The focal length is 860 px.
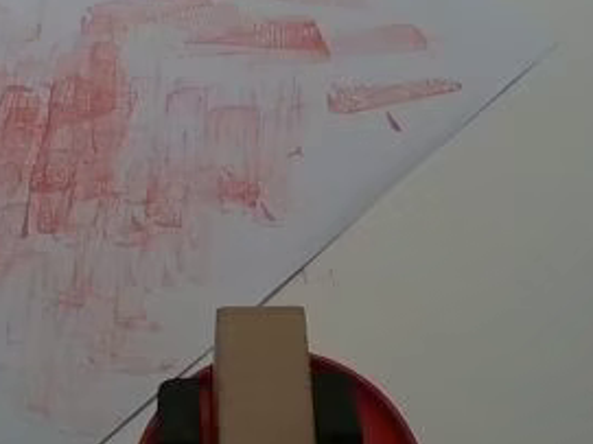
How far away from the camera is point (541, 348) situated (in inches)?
9.09

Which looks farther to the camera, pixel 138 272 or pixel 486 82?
pixel 486 82

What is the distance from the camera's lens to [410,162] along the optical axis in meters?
0.255

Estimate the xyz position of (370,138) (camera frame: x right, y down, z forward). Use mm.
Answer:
(22, -25, 258)

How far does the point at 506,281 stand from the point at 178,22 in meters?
0.129

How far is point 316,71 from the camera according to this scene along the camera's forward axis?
26.9 centimetres

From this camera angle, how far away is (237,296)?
228 mm

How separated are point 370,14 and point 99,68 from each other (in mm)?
90

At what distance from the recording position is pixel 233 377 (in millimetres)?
160

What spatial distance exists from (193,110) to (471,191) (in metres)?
0.085

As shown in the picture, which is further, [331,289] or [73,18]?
[73,18]

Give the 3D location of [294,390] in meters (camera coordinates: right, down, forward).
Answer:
(-0.001, 0.031, 0.159)

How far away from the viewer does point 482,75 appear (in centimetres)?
27.3

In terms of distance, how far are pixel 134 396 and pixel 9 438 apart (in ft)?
0.101

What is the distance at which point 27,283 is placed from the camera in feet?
0.733

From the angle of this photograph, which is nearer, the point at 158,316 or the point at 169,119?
the point at 158,316

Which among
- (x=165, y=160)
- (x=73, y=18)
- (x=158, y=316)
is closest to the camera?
(x=158, y=316)

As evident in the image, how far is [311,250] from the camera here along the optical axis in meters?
0.239

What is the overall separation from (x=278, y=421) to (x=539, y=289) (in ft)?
0.360

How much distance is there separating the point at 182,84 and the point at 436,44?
0.082 metres

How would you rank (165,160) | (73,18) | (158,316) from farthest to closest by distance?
(73,18)
(165,160)
(158,316)

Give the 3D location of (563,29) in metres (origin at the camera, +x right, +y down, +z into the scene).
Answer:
(0.086, -0.063, 0.283)

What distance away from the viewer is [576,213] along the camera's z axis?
0.825 feet
